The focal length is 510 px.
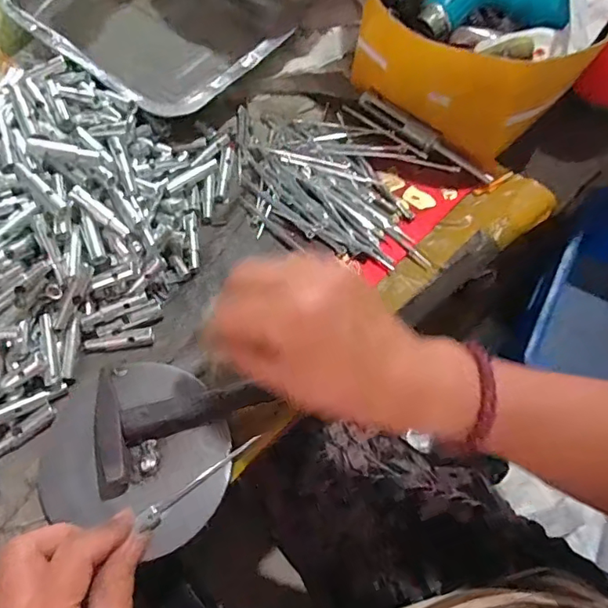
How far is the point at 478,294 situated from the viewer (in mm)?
834

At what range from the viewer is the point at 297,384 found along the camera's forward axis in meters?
0.288

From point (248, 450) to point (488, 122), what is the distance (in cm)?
32.3

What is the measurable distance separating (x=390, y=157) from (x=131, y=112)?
222mm

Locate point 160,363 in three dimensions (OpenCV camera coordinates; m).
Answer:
(-0.106, 0.043, 0.363)

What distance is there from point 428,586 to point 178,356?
27.3cm

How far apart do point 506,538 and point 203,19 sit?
571 millimetres

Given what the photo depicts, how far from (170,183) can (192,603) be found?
0.360m

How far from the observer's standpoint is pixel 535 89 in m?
0.410

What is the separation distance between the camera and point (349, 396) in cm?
28.4

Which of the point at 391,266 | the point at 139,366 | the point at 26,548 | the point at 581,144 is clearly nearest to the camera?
the point at 26,548

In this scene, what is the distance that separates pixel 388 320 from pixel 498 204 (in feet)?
0.685

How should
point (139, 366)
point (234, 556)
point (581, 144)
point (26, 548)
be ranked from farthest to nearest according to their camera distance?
point (234, 556) → point (581, 144) → point (139, 366) → point (26, 548)

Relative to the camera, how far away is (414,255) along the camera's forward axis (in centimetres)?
41.6

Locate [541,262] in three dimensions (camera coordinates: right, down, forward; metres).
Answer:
(0.386, -0.069, 0.886)

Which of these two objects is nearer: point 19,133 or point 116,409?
point 116,409

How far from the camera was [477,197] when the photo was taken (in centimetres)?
44.7

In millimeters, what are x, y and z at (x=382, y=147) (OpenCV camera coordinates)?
(66, -135, 451)

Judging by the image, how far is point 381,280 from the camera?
406 millimetres

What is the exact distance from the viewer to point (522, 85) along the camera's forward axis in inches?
16.09

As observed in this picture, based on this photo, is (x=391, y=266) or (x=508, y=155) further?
(x=508, y=155)

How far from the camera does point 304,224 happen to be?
0.420 metres

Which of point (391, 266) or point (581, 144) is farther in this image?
point (581, 144)
